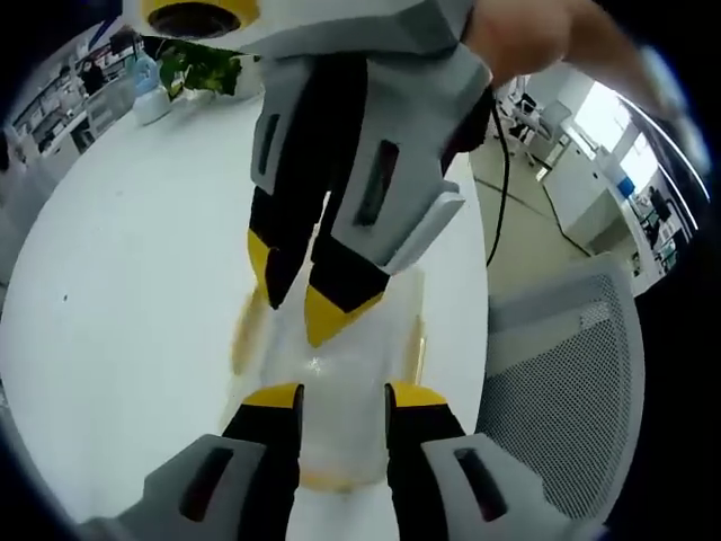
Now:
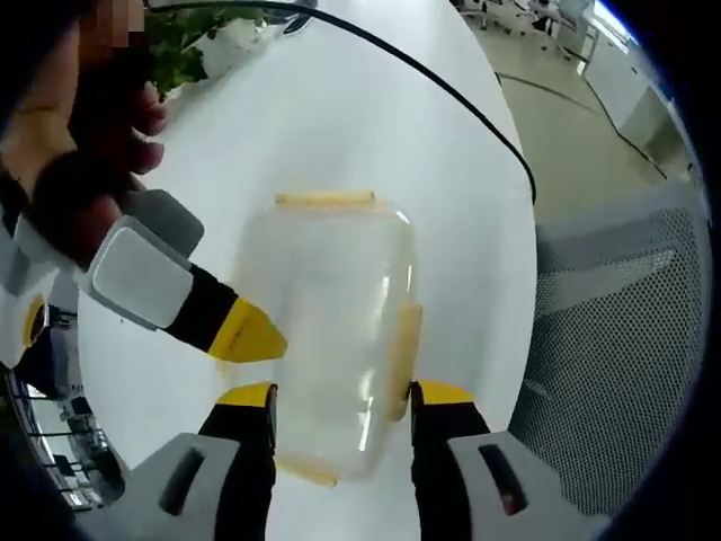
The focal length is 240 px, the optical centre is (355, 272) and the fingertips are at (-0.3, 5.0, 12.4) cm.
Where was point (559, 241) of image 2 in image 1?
[507, 306]
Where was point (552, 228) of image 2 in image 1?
[503, 298]
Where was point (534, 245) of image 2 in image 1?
[488, 309]
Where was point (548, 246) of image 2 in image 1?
[497, 311]
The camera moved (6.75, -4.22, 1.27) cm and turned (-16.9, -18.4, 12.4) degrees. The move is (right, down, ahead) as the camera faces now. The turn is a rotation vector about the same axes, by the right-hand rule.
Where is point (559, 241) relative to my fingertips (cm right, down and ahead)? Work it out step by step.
Same point in image 1: (507, 306)
Lens distortion: too large to triangulate
Estimated depth: about 15.1 cm
Right of the camera: about 17.8 cm
Down from the camera: about -2.7 cm
Offset = (right, down, depth) - fingertips = (17.8, -2.7, 15.1) - (-0.3, 5.0, 12.4) = (18.1, -7.7, 2.7) cm
Between the fingers? no
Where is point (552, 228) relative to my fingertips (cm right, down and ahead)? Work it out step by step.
Same point in image 1: (503, 298)
Lens distortion: too large to triangulate
Estimated depth: about 15.5 cm
Right of the camera: about 17.4 cm
Down from the camera: about -3.9 cm
Offset = (right, down, depth) - fingertips = (17.4, -3.9, 15.5) - (-0.3, 5.0, 12.4) = (17.7, -8.9, 3.1) cm
Between the fingers? no
